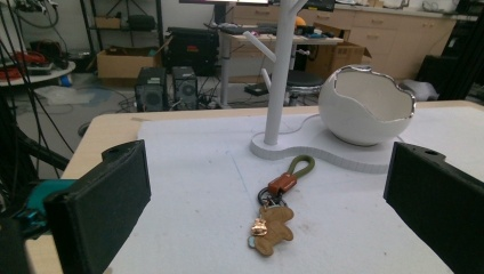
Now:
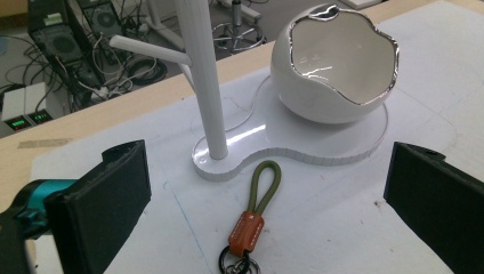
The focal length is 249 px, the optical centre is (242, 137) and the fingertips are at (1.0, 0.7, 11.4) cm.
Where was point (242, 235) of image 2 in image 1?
[280, 182]
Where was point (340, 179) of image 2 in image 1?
[362, 179]
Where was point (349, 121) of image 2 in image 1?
[375, 142]
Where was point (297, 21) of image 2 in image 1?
[342, 68]
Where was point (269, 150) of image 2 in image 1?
[308, 149]
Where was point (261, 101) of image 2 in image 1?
[307, 125]
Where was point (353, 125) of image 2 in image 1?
[377, 150]
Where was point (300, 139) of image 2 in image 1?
[334, 149]
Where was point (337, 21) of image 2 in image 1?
[371, 77]
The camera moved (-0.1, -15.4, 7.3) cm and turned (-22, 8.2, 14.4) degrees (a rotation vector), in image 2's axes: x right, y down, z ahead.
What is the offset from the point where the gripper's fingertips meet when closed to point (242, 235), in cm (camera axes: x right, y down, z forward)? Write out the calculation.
In image 1: (280, 182)
Lens distortion: small
With the camera's turn undone = (280, 182) rotated by (22, -8.2, -14.4) degrees = (242, 80)
Parallax in y = 80 − 235 = -155 px
Pixels from centre = 80 − 137 = -57 px
Depth = (focal length × move down − pixels from centre × move ahead) ÷ parallax = (249 × (-15.4) − (-57) × 7.3) ÷ (-155) = (-3834.6 − (-416.1)) ÷ (-155) = -3418.5 ÷ (-155) = 22.1 cm
Right of the camera ≈ 0.1 cm
Down from the camera ≈ 8.8 cm
Offset = (right, down, depth) − fingertips = (0.1, 8.8, 22.1) − (1.0, 0.7, 11.4) = (-0.9, 8.1, 10.7) cm
Between the fingers? no
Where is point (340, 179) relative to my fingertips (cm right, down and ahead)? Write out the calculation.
In image 1: (362, 179)
Lens distortion: small
With the camera's turn undone = (362, 179) rotated by (22, -8.2, -14.4) degrees = (318, 57)
Parallax in y = 57 − 179 = -122 px
Pixels from centre = 57 − 137 = -80 px
Depth = (focal length × move down − pixels from centre × move ahead) ÷ parallax = (249 × (-15.4) − (-80) × 7.3) ÷ (-122) = (-3834.6 − (-584)) ÷ (-122) = -3250.6 ÷ (-122) = 26.6 cm
Right of the camera ≈ 10.6 cm
Down from the camera ≈ 4.6 cm
Offset = (right, down, depth) − fingertips = (10.6, 4.6, 26.6) − (1.0, 0.7, 11.4) = (9.6, 3.9, 15.2) cm
Between the fingers? no
